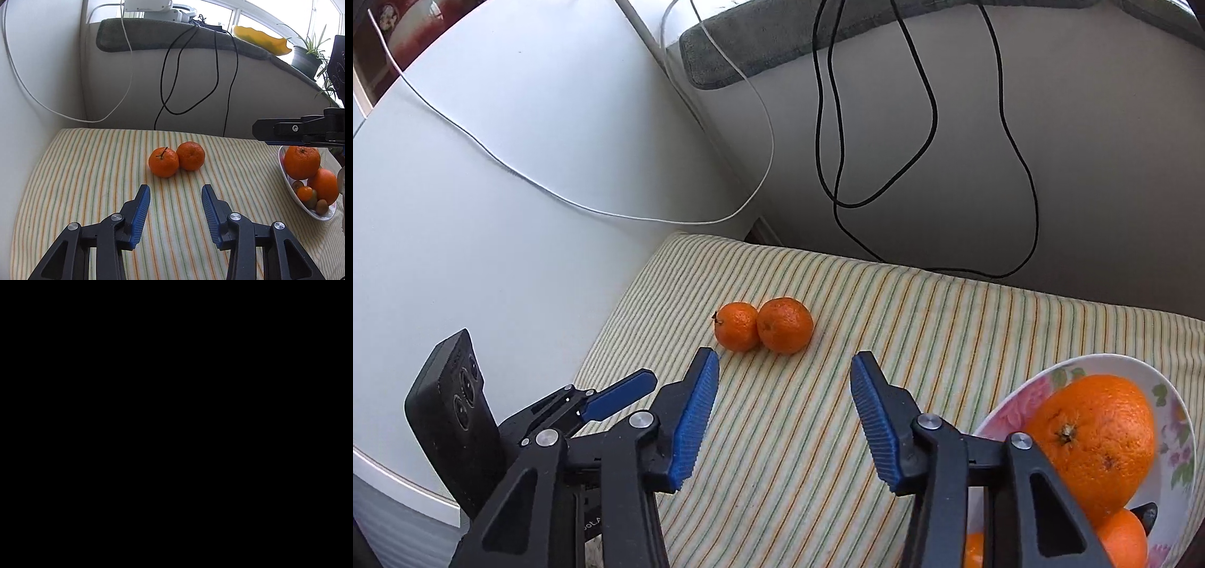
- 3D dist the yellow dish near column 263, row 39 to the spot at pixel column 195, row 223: 46.2 centimeters
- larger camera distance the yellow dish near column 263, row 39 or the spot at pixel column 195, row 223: the yellow dish near column 263, row 39
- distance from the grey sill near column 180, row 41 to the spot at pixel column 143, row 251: 36.0 centimeters
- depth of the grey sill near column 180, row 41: 27.6 centimeters
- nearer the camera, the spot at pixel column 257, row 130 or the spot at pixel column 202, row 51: the spot at pixel column 257, row 130
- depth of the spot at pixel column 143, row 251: 11.3 centimeters
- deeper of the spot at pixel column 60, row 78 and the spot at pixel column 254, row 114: the spot at pixel column 254, row 114
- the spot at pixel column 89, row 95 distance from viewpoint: 33.5 centimeters
